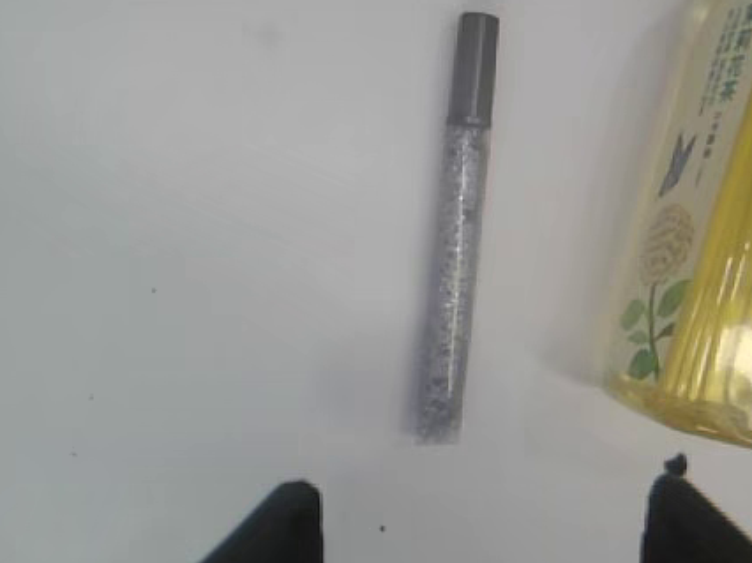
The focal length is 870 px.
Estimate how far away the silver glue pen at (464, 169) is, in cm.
25.7
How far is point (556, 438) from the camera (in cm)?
28.2
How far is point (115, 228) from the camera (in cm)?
24.6
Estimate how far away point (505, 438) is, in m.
0.278
